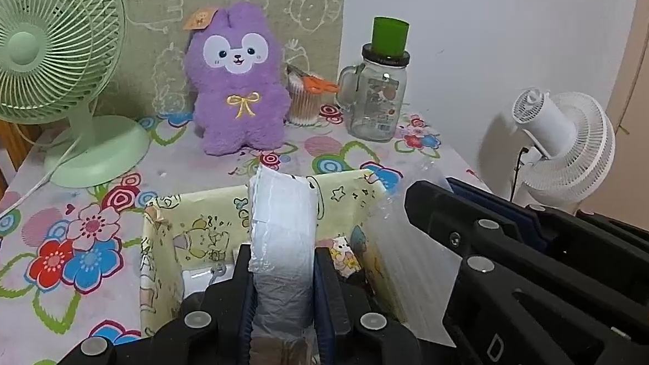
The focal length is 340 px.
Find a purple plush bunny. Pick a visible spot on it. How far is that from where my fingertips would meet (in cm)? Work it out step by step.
Where the fingertips would meet: at (279, 255), depth ≈ 13.1 cm
Purple plush bunny: at (232, 61), depth ≈ 44.0 cm
Ahead = object depth − fingertip depth = 44.0 − 13.1 = 30.9 cm
Right of the fingertips ≈ -6.5 cm
Down from the fingertips ≈ -17.7 cm
Straight-line distance = √(ahead² + right² + down²) = √(30.9² + (-6.5)² + (-17.7)²) = 36.2 cm
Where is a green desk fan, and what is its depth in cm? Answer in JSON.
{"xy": [35, 16], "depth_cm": 23.5}
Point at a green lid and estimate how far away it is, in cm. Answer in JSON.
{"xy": [388, 31], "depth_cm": 42.6}
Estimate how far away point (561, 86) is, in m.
0.720
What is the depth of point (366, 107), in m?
0.485
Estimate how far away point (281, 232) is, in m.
0.104
